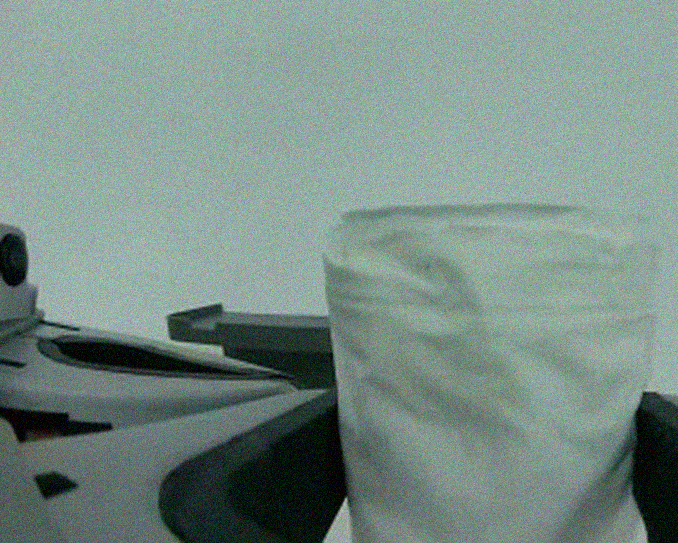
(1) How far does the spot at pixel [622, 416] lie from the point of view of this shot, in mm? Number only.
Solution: 57
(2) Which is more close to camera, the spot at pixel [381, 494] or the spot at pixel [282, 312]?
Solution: spot at pixel [381, 494]
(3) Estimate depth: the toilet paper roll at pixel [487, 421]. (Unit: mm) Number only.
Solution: 59
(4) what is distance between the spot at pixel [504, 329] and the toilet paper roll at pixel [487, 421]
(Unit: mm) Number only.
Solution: 17
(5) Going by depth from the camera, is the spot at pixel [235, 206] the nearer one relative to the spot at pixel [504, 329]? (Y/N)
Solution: N
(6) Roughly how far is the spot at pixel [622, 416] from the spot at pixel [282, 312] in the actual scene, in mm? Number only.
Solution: 368
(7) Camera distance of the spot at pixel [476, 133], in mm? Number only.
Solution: 335
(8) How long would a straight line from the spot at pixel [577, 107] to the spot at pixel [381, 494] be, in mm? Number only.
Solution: 399
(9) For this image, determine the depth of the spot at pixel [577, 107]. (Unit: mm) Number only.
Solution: 298
